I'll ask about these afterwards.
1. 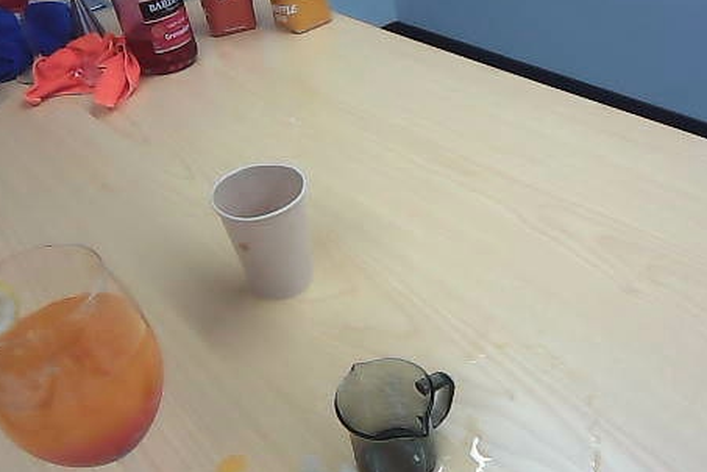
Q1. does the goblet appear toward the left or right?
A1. left

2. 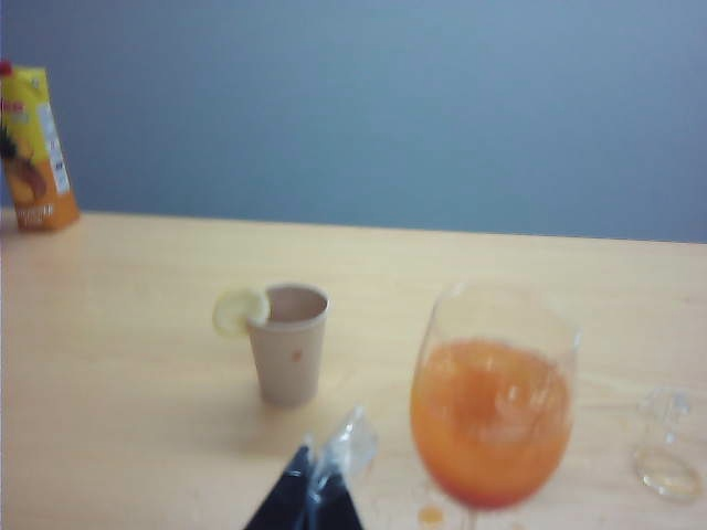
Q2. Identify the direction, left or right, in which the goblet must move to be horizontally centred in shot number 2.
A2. left

